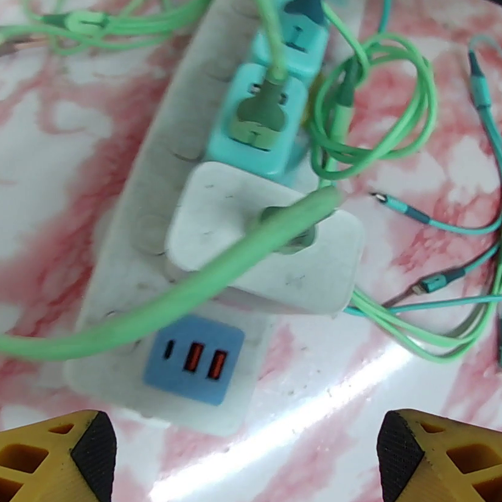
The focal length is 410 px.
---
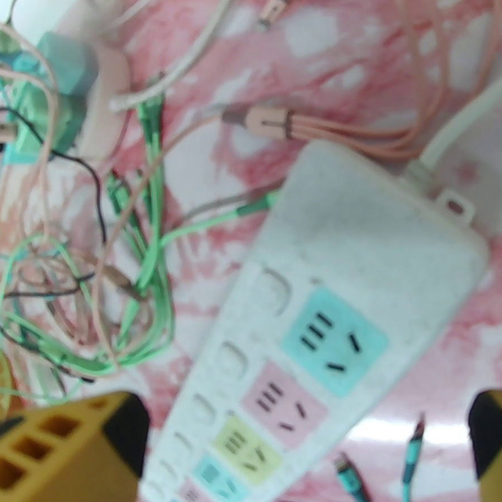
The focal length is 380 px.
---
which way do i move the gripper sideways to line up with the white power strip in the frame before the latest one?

left

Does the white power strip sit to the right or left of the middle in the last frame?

right

